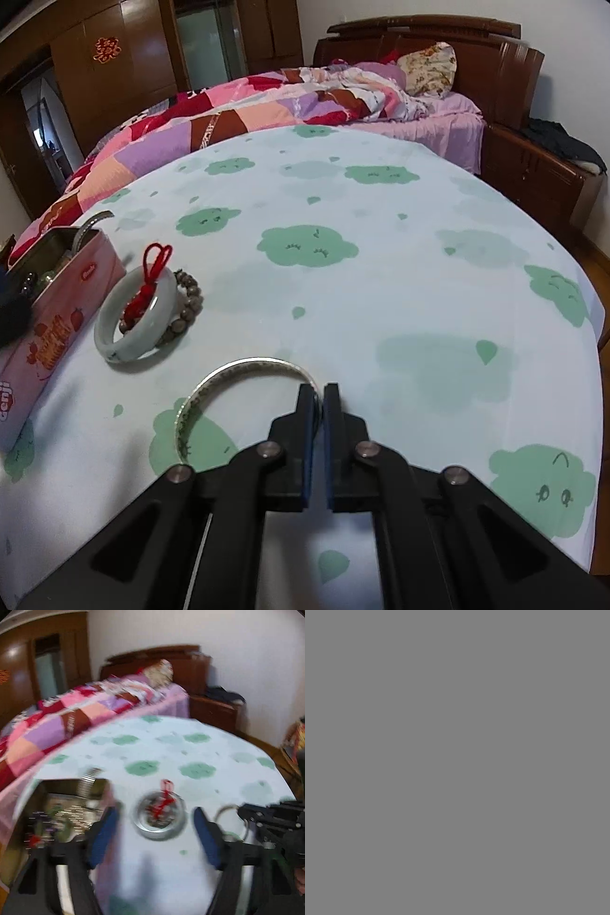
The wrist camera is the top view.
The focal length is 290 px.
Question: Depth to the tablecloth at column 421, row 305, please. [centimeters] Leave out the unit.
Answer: 14.5

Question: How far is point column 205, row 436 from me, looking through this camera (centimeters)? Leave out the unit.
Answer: 11.8

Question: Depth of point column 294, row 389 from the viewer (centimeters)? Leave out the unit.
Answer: 12.8

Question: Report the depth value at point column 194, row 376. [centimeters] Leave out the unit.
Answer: 14.1

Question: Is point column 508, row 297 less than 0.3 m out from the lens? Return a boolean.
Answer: True

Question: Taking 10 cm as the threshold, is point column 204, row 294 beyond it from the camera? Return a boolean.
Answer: True

